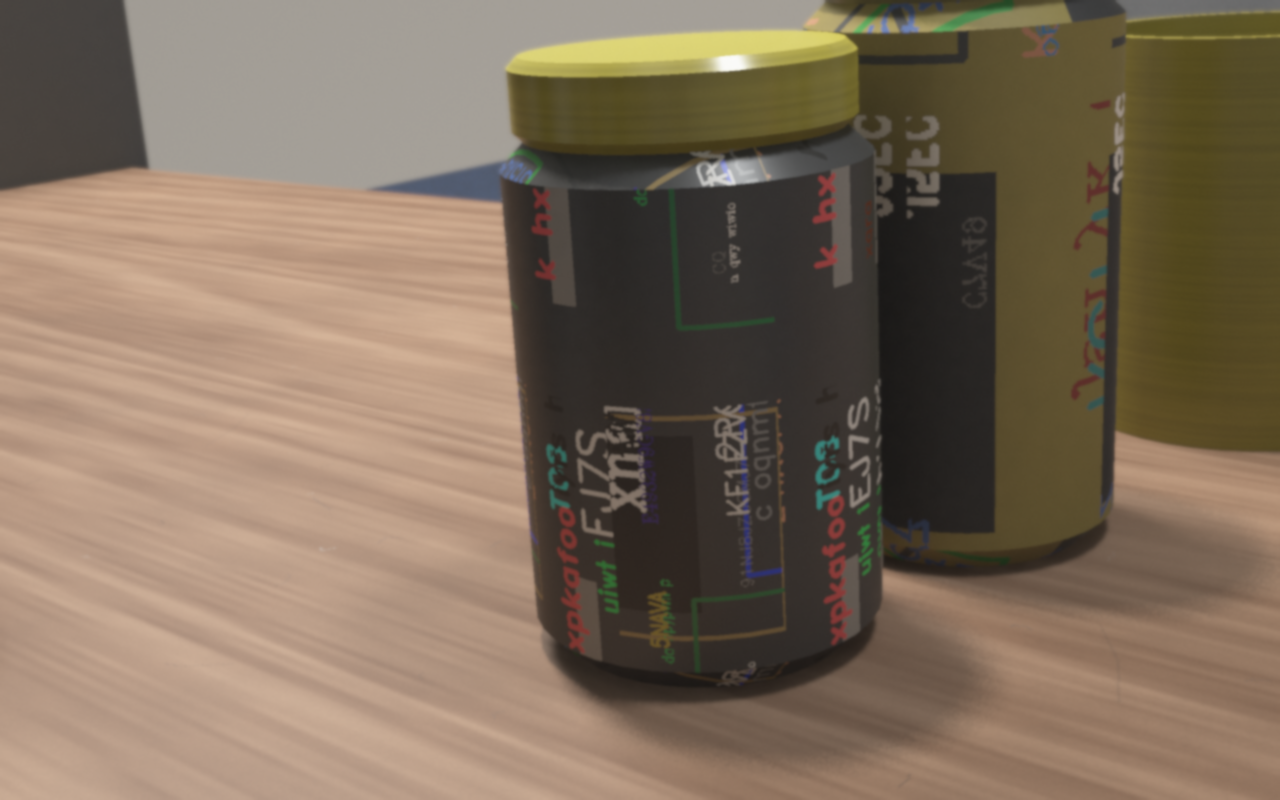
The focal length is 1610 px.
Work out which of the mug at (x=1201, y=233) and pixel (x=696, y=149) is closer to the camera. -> pixel (x=696, y=149)
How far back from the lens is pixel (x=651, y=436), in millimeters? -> 274
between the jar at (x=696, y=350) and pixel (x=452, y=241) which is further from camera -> pixel (x=452, y=241)
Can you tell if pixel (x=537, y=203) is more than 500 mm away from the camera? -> No.
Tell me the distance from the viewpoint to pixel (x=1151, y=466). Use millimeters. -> 390
